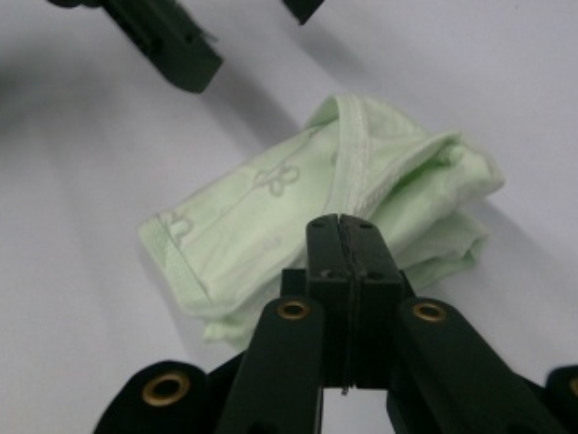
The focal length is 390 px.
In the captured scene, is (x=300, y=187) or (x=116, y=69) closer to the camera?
(x=300, y=187)

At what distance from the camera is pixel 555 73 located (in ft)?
0.708

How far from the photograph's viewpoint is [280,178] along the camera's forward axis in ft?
0.563

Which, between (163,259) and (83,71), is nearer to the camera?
(163,259)

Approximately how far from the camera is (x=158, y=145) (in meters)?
0.232

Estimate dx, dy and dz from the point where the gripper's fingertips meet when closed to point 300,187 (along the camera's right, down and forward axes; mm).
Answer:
(-7, -19, 55)

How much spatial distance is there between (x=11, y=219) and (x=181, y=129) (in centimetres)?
10.8

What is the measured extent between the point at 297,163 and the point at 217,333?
0.078 meters

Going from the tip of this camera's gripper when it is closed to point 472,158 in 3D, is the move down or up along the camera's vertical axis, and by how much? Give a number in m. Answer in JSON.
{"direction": "up", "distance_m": 0.024}

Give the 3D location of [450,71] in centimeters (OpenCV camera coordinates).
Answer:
(9.4, -8.4, 22.4)

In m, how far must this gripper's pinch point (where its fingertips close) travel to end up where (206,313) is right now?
0.064

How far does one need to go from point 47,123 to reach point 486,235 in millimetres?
272

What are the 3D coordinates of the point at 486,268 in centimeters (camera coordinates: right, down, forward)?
(8.7, 2.3, 16.9)

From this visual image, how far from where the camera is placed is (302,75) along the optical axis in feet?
0.796

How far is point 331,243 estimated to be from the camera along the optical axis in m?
0.089

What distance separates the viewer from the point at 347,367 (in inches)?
3.03

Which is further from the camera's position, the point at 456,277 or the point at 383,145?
the point at 456,277

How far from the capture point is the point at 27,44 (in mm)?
316

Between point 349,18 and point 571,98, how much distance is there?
14.4 cm

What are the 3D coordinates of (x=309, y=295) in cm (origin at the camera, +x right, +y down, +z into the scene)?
(0.4, 1.5, 7.7)

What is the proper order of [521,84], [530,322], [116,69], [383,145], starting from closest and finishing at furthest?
[383,145] < [530,322] < [521,84] < [116,69]

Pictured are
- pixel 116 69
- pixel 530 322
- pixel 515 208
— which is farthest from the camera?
pixel 116 69

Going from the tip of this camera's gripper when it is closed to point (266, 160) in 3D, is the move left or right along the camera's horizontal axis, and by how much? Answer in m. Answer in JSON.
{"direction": "left", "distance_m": 0.022}

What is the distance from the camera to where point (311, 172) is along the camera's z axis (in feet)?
0.551

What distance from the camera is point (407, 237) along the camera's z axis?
119 millimetres

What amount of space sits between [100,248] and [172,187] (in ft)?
0.158

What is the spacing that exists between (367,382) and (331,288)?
0.020 m
